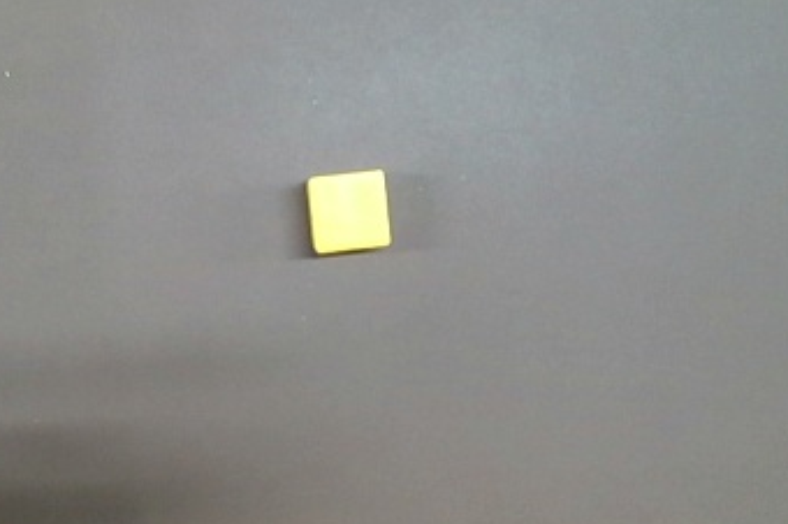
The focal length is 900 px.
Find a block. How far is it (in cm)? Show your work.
Position in the image: (351, 214)
Endpoints: (309, 216), (388, 209)
Apparent size = sqrt((388 - 309)**2 + (216 - 209)**2) = 79 px
Physical size ~ 5.2 cm
Distance from the camera = focal length * physical size / apparent size = 900 * 5.2 / 79 = 59.2 cm
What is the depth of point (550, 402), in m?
0.66
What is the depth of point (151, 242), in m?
0.65
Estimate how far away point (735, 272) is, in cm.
63.9
